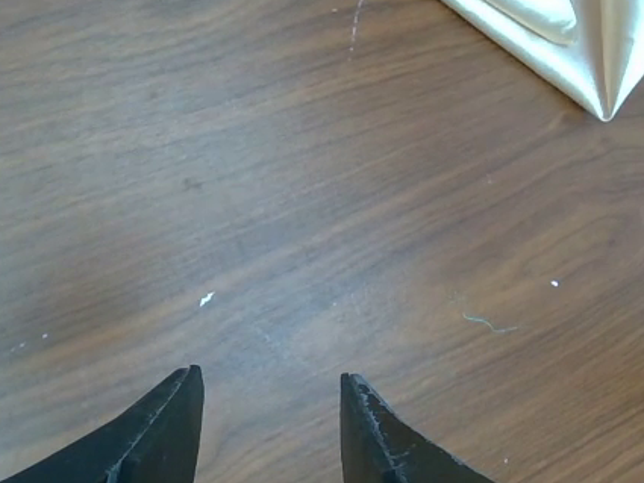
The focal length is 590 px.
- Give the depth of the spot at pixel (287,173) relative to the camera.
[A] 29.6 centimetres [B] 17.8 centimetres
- [A] 29.6 centimetres
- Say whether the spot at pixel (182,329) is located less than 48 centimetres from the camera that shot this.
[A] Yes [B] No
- [A] Yes
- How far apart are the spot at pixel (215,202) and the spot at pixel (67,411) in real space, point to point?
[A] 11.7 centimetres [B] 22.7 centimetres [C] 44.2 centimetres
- [A] 11.7 centimetres
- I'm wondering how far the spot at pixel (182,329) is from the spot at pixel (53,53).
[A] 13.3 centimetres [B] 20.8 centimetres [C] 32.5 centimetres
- [A] 13.3 centimetres
